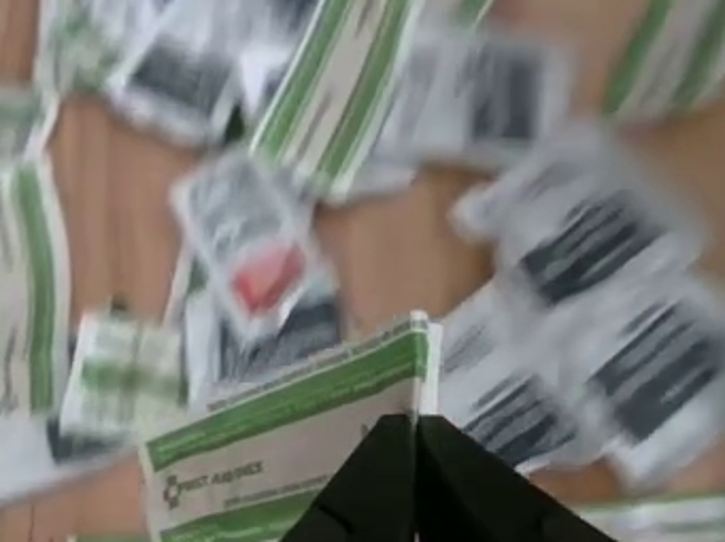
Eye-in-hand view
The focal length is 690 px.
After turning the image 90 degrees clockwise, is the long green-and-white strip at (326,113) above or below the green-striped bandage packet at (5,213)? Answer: below
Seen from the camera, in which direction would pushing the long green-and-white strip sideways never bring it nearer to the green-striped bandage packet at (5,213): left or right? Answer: right
